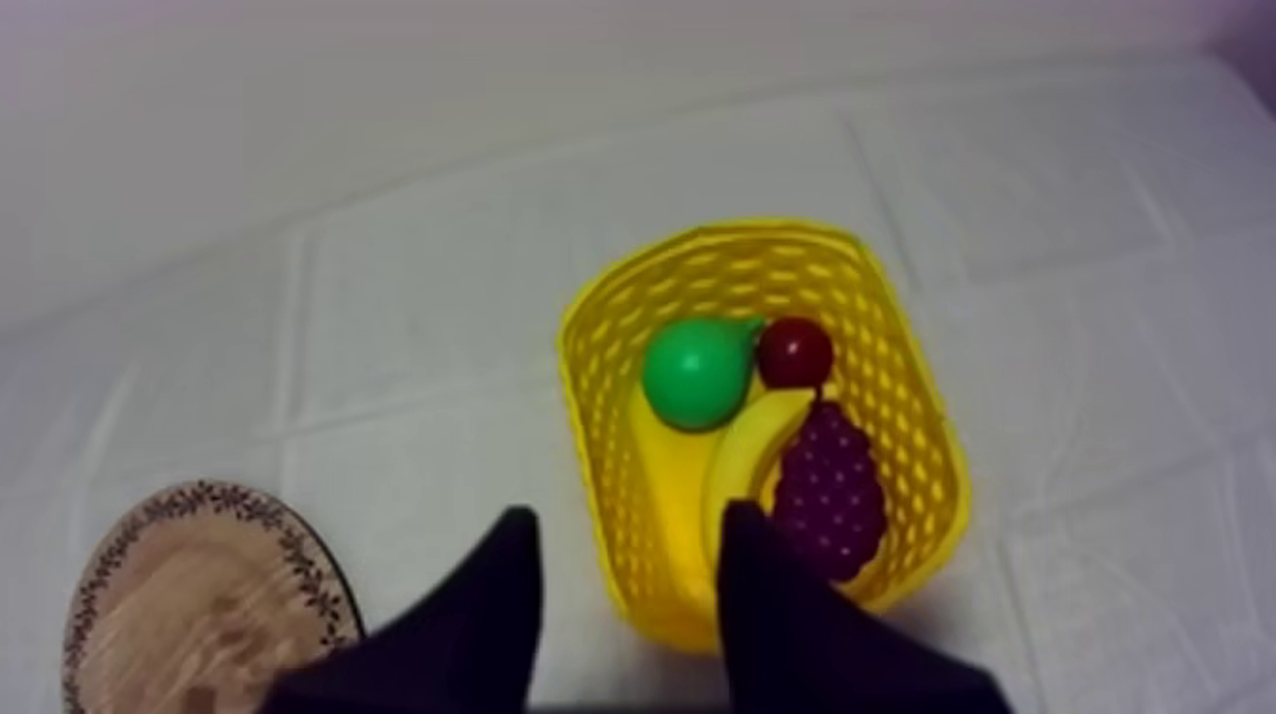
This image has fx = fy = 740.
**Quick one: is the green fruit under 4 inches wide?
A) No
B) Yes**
B

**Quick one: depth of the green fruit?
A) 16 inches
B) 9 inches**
A

